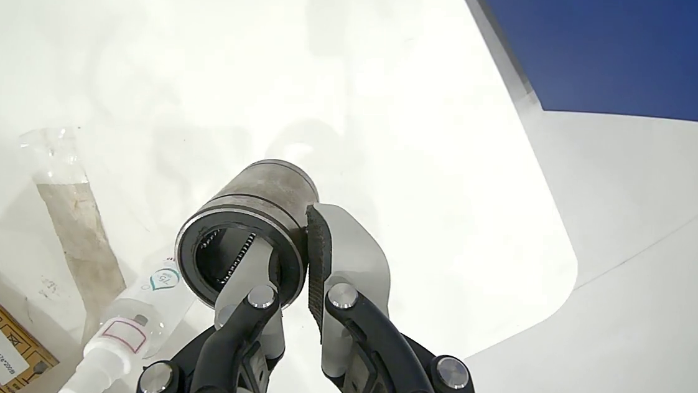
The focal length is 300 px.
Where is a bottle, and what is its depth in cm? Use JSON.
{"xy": [140, 319], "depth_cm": 16.1}
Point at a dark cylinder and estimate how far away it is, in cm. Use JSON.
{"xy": [265, 203], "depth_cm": 11.8}
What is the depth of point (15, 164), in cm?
23.1
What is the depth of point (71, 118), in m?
0.216
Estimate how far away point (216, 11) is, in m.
0.188
